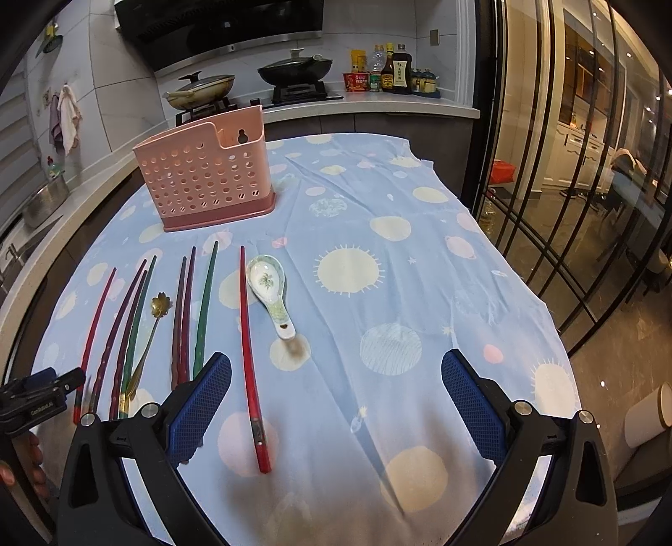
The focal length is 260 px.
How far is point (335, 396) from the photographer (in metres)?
0.173

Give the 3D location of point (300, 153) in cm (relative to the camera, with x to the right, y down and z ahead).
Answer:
(-7.9, -28.0, 51.1)

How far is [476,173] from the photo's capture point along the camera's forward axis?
0.995m

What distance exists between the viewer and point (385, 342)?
20.1 centimetres

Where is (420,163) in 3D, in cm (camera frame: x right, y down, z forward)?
(16.5, -23.8, 46.3)

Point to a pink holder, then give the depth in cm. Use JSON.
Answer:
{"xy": [202, 181], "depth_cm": 29.0}

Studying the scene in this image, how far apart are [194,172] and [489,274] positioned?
37.5 centimetres

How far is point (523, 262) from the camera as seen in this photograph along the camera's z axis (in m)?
0.918

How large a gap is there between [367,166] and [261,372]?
399 millimetres

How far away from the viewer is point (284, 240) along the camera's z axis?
0.972 ft

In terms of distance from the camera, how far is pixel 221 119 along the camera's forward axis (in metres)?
0.283

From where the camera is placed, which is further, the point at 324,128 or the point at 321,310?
the point at 324,128

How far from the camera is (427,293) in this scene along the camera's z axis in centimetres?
23.4

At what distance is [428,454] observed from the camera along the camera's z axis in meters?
0.139

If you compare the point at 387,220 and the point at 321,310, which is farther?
the point at 387,220

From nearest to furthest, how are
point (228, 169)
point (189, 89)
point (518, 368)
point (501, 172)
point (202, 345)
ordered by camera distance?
point (518, 368) → point (202, 345) → point (228, 169) → point (189, 89) → point (501, 172)

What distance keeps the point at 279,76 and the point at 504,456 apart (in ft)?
3.862

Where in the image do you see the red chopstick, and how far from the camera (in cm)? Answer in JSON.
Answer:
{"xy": [250, 357], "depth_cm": 19.5}

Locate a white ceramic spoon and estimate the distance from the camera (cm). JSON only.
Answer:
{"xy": [269, 294], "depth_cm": 23.8}

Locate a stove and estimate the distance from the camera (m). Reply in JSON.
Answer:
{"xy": [294, 93], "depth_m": 0.881}

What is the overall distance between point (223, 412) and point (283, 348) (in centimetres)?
7.1

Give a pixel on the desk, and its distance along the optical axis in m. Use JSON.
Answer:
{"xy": [420, 294], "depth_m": 0.234}
